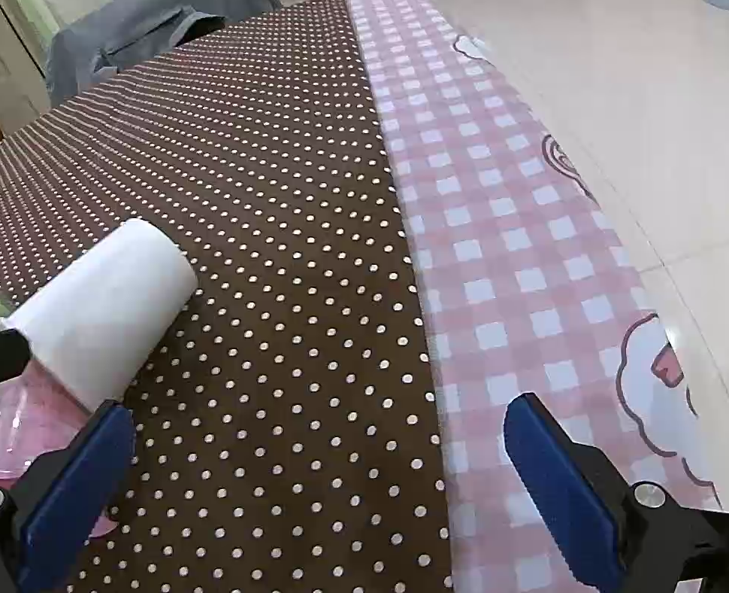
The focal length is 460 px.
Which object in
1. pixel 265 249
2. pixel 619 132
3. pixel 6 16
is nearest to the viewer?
pixel 265 249

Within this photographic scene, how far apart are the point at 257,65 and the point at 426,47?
0.570 feet

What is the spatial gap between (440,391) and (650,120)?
1586mm

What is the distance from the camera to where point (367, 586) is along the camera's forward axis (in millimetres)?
140

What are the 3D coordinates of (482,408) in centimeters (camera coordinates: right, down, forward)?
(4.6, 4.3, 17.3)

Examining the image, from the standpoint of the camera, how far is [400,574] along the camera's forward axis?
13.9 centimetres

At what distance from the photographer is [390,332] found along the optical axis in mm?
199

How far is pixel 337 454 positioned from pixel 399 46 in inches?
13.53

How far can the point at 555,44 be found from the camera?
5.495ft

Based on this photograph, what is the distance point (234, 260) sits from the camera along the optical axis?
0.829 ft

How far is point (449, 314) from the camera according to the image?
201 mm

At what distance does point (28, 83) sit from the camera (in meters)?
1.735

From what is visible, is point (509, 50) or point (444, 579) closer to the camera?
point (444, 579)

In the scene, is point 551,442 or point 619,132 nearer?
point 551,442

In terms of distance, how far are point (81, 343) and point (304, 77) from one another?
0.979 feet

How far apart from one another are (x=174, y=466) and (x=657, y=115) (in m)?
1.713

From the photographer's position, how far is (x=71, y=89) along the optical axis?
0.746 m

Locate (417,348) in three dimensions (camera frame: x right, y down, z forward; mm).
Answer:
(22, 21, 190)

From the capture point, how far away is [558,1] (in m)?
1.927

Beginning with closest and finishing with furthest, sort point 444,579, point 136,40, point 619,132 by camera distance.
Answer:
point 444,579, point 136,40, point 619,132

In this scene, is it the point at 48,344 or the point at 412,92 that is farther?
the point at 412,92

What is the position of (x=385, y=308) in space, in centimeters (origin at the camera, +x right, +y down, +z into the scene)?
(0.9, 0.5, 20.7)

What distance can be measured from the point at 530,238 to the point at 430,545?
14.5 centimetres
